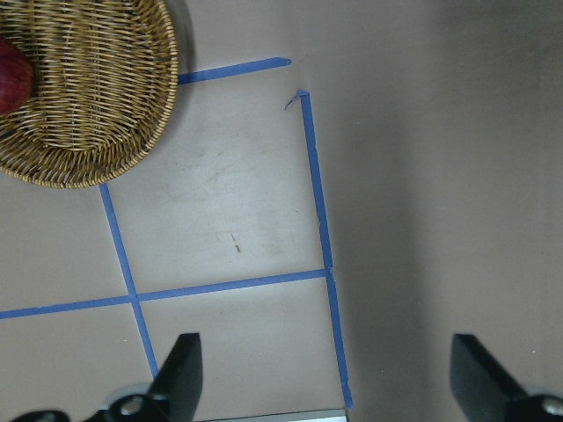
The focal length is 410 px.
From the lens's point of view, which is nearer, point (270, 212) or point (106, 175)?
point (106, 175)

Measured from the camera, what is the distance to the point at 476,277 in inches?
18.32

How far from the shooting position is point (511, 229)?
45.0 cm

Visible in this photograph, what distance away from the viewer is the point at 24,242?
0.47 metres

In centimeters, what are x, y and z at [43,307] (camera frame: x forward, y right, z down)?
(49.4, -29.1, 11.5)

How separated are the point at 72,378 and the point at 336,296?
0.35m

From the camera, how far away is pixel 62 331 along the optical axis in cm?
50.2

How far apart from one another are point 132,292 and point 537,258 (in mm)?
467

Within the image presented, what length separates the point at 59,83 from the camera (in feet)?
1.37

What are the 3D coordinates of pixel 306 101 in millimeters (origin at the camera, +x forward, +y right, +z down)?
(422, 23, -115)

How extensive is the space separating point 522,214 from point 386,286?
0.545ft

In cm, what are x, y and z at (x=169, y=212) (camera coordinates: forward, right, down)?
(45.8, -12.8, 0.0)

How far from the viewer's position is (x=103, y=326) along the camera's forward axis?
1.636 ft

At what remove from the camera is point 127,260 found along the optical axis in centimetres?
47.5

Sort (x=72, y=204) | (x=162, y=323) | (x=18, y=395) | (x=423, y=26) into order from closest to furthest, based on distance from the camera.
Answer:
1. (x=423, y=26)
2. (x=72, y=204)
3. (x=162, y=323)
4. (x=18, y=395)

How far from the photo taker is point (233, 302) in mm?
484

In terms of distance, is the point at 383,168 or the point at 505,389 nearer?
the point at 505,389

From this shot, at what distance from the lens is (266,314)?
487mm

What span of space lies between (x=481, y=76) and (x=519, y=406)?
0.38m

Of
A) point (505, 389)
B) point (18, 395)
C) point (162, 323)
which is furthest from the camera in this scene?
point (18, 395)

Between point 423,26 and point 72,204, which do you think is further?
point 72,204

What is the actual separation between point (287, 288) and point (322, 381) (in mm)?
133

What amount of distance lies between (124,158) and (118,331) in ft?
0.73
